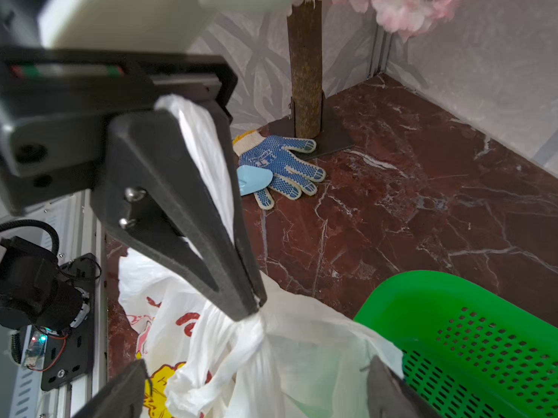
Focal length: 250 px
<question>Does the TCP fall short of the blue scoop after 20 cm along its heading? Return a boolean.</question>
<answer>True</answer>
